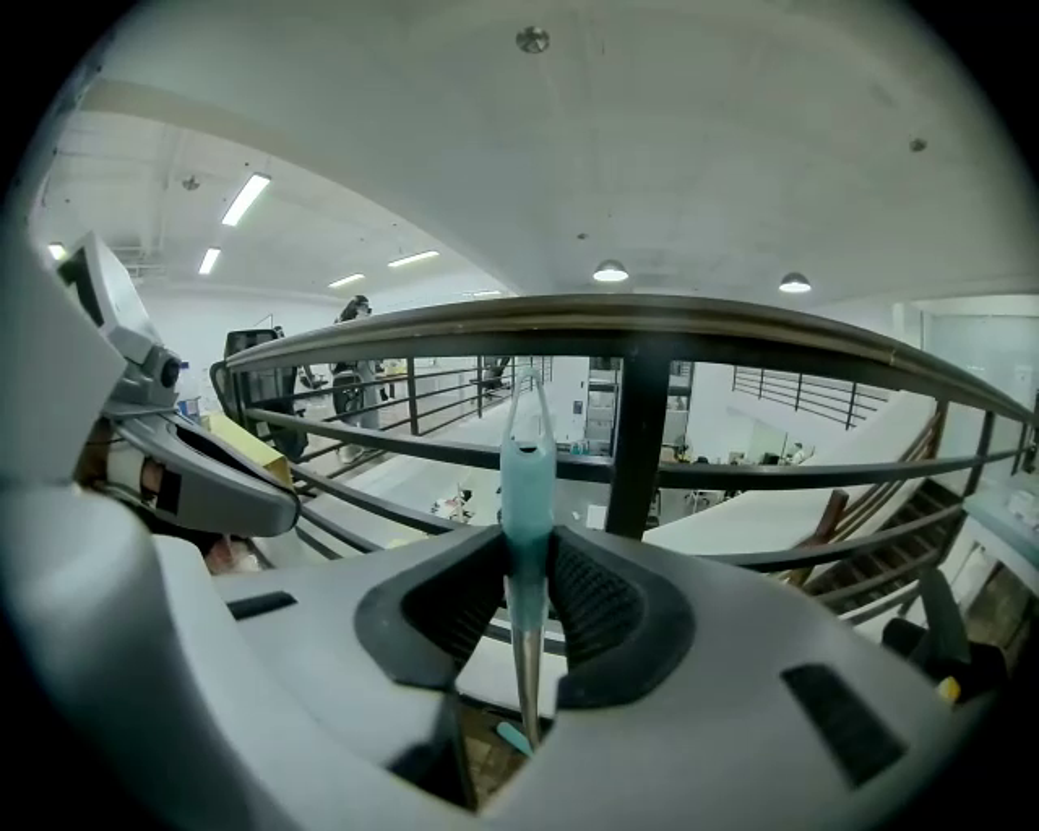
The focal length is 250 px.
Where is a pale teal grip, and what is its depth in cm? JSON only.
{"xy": [528, 463], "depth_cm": 9.3}
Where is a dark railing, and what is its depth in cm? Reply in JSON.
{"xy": [646, 333], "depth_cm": 26.9}
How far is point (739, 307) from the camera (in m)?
0.225
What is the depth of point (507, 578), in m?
0.103
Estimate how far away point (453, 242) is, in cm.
236.3
